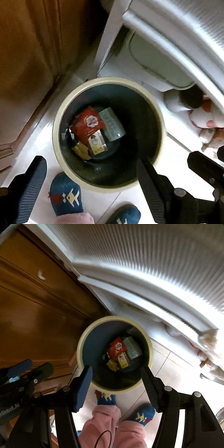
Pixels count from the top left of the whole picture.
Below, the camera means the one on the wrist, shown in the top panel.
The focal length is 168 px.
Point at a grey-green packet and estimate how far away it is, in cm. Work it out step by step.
Pixel: (110, 123)
Opposite edges: (103, 109), (117, 139)
Apparent size = √((117 - 103)² + (139 - 109)²) = 33 px
Actual size ≈ 10.7 cm
Depth = focal length · actual size / apparent size = 168 · 10.7 / 33 = 54.5 cm
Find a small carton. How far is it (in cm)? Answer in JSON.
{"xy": [97, 144], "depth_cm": 53.7}
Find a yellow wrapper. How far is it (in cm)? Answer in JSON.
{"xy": [81, 151], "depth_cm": 53.5}
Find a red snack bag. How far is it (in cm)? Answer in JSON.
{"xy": [88, 124], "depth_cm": 53.2}
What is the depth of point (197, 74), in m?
0.19
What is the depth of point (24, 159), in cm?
56.9
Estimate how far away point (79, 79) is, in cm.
53.2
